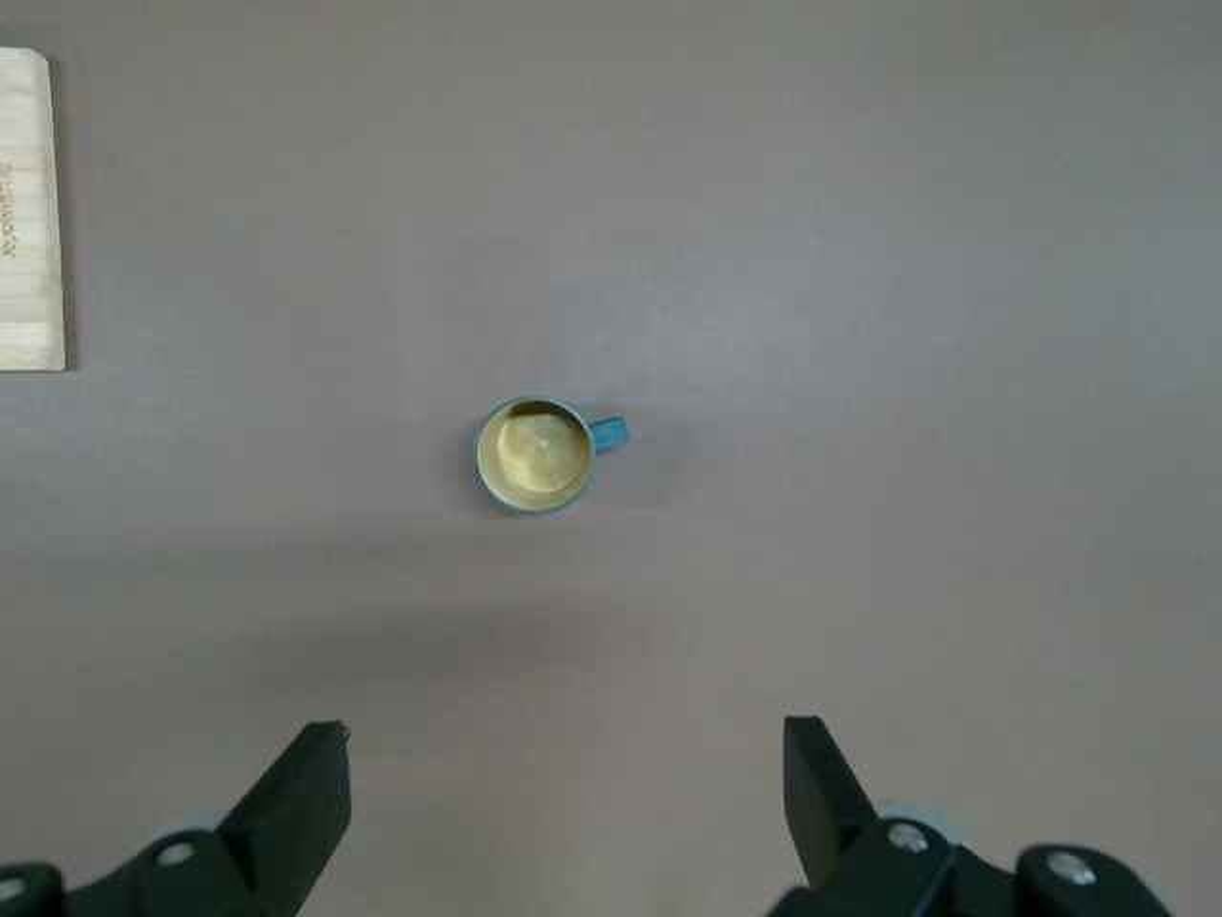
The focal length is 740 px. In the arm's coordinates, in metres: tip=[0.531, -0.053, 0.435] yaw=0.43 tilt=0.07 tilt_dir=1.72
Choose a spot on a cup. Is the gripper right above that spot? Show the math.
Cup: at (537, 447)
Going straight down, the gripper lands at: (587, 506)
Gap right in the picture ≈ -0.038 m
Gap up in the picture ≈ 0.049 m
Picture right, in the arm's axes = (cos(yaw), sin(yaw)) = (cos(0.43), sin(0.43)) = (0.909, 0.417)
Picture up, in the arm's axes = (-sin(yaw), cos(yaw)) = (-0.417, 0.909)
Move = gap right · picture right + gap up · picture up = -0.038 · (0.909, 0.417) + 0.049 · (-0.417, 0.909) = (-0.055, 0.029) m
Goal = tip + move = (0.531, -0.053) + (-0.055, 0.029) = (0.476, -0.024) m
Length of the move = √((-0.055)² + 0.029²) = 0.062 m
Lined up (within 0.02 m)? 0.062 ≥ 0.02, so no
